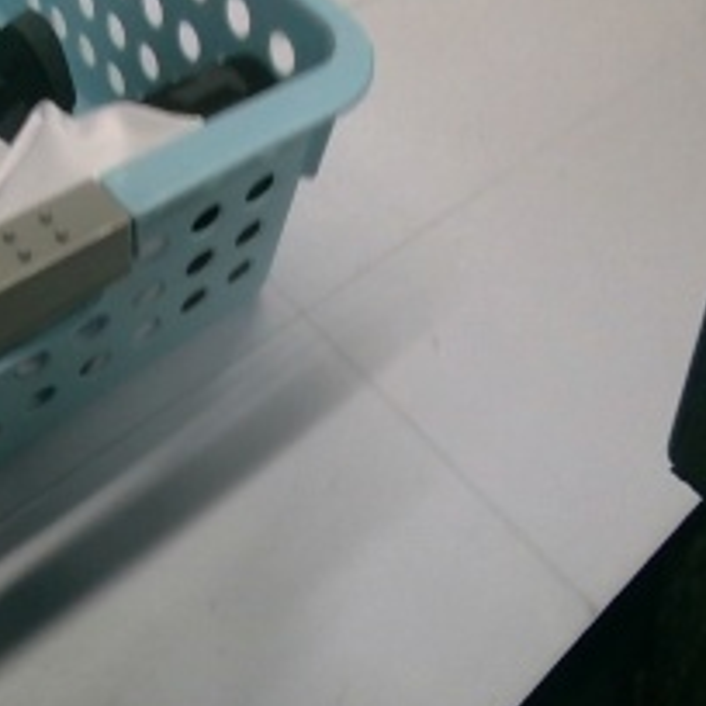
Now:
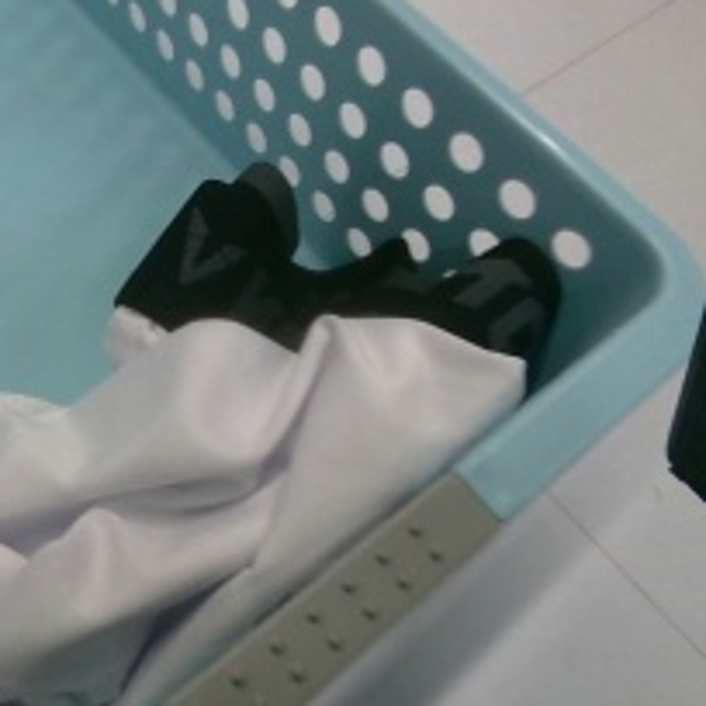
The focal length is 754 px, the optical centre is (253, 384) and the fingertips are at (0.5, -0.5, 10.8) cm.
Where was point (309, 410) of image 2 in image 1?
[14, 174]
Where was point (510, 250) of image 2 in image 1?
[232, 62]
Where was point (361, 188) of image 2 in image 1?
[137, 48]
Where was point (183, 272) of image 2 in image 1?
out of view
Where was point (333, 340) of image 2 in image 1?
[44, 122]
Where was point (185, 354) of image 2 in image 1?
out of view
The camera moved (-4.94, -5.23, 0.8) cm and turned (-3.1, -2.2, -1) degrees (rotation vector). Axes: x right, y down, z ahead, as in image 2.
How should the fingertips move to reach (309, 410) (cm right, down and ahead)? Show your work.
In image 1: (14, 174)
Lens distortion: small
With the camera's turn undone = (14, 174) rotated by (3.1, 2.2, 1) degrees = (46, 128)
Parallax in y = 128 - 410 = -282 px
Pixels from centre = 128 - 384 = -256 px
Depth = (focal length · move down - pixels from centre · move ahead) / parallax = (754 · (-5.23) - (-256) · 0.8) / (-282) = (-3943.42 - (-204.8)) / (-282) = -3738.62 / (-282) = 13.3 cm
Right of the camera = (x - centre x) · depth / focal length = (309 - 253) · 13.3 / 754 = 1.0 cm
Down from the camera = (y - centre y) · depth / focal length = (410 - 384) · 13.3 / 754 = 0.5 cm
Offset = (right, down, depth) - fingertips = (1.0, 0.5, 13.3) - (0.5, -0.5, 10.8) = (0.5, 1.0, 2.5) cm
Would the fingertips close on that exact spot? no
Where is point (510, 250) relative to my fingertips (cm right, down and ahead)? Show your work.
In image 1: (232, 62)
Lens distortion: small
With the camera's turn undone = (232, 62) rotated by (3.1, 2.2, 1) degrees = (267, 13)
Parallax in x = 267 - 510 = -243 px
Pixels from centre = 267 - 253 = 14 px
Depth = (focal length · move right - pixels from centre · move ahead) / parallax = (754 · (-4.94) - 14 · 0.8) / (-243) = (-3724.76 - 11.2) / (-243) = -3735.96 / (-243) = 15.4 cm
Right of the camera = (x - centre x) · depth / focal length = (510 - 253) · 15.4 / 754 = 5.2 cm
Down from the camera = (y - centre y) · depth / focal length = (250 - 384) · 15.4 / 754 = -2.7 cm
Offset = (right, down, depth) - fingertips = (5.2, -2.7, 15.4) - (0.5, -0.5, 10.8) = (4.7, -2.2, 4.6) cm
Would the fingertips close on that exact spot? no
